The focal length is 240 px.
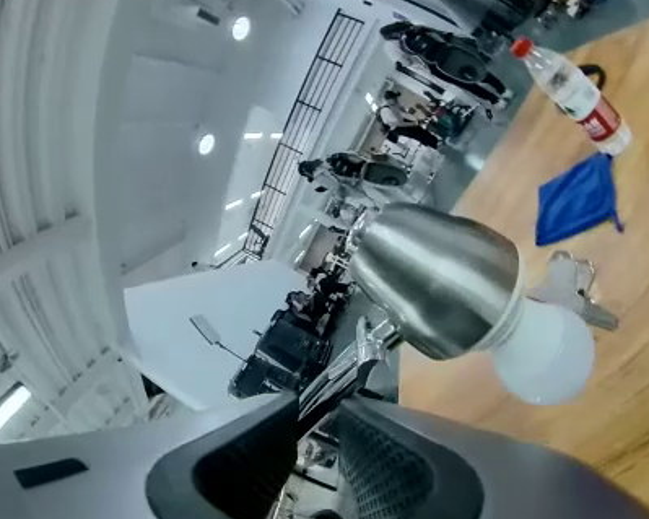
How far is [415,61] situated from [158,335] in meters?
4.146

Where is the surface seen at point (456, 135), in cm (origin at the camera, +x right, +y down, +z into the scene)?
(192.9, -185.3, 322.3)

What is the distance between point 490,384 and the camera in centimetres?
29.4

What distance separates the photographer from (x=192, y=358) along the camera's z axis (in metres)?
2.672

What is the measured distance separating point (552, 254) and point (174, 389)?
3.174 metres

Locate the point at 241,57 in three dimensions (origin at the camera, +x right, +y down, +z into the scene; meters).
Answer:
(-1.686, -4.210, 4.232)

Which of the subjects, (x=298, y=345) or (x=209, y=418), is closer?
(x=209, y=418)

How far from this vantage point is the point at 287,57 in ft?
14.942

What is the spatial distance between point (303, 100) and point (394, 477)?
6153mm

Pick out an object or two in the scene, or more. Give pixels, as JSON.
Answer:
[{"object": "white bulb", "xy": [547, 350]}]

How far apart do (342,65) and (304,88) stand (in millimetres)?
933

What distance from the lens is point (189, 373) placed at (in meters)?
2.495

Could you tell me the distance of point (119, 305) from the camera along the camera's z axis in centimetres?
203.7

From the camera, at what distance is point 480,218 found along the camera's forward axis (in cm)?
59.4

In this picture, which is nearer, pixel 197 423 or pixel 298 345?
pixel 197 423

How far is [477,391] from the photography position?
309 millimetres

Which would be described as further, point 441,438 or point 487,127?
point 487,127

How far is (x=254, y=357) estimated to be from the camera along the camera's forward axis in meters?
3.021
